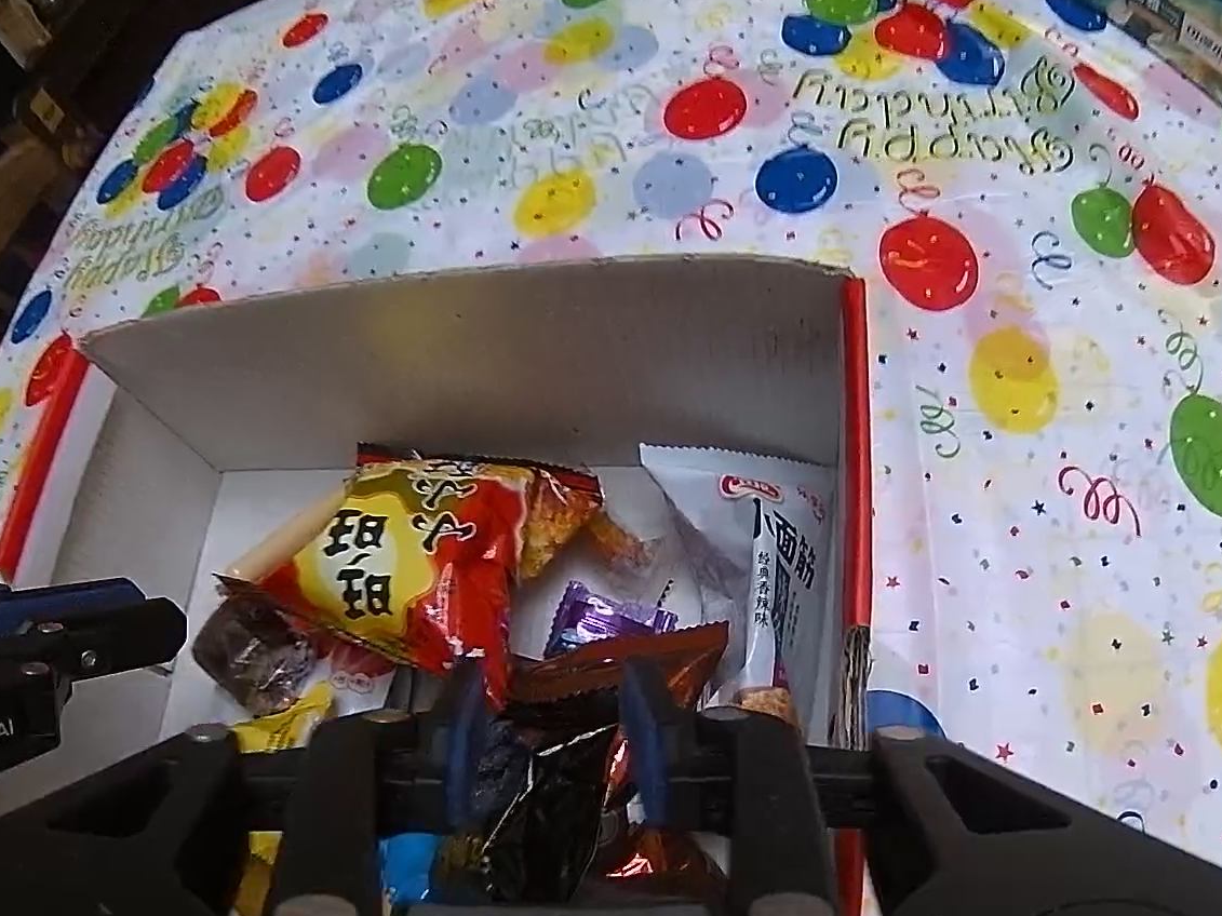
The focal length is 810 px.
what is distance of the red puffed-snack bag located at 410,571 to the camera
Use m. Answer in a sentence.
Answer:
The distance from the camera to the red puffed-snack bag located at 410,571 is 0.231 m.
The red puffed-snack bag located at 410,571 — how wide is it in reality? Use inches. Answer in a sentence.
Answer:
The estimated width of the red puffed-snack bag located at 410,571 is 2.7 in.
